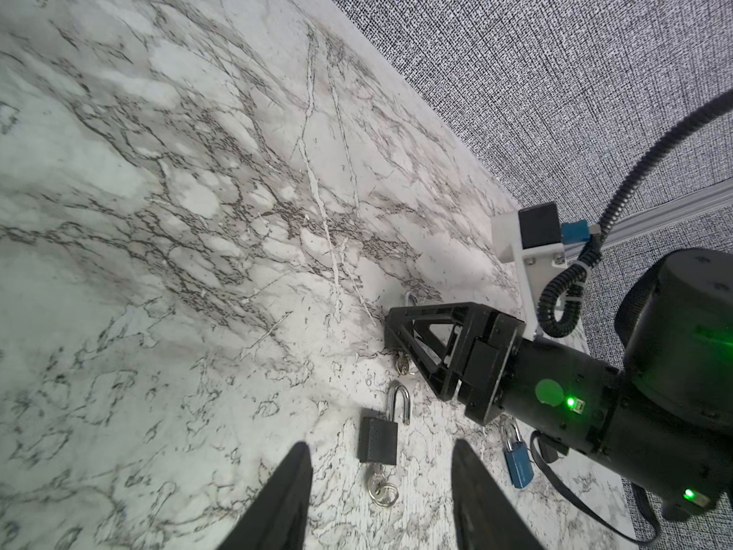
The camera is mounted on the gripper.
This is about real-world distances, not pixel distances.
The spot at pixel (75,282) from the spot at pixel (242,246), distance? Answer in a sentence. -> The distance from the spot at pixel (75,282) to the spot at pixel (242,246) is 0.084m.
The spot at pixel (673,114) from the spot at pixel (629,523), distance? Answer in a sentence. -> The distance from the spot at pixel (673,114) to the spot at pixel (629,523) is 0.696m.
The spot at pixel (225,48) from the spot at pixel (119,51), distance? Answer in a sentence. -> The distance from the spot at pixel (225,48) to the spot at pixel (119,51) is 0.080m.
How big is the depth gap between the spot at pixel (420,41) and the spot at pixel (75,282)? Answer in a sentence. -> Along the viewing axis, the spot at pixel (420,41) lies beyond the spot at pixel (75,282) by 0.312m.
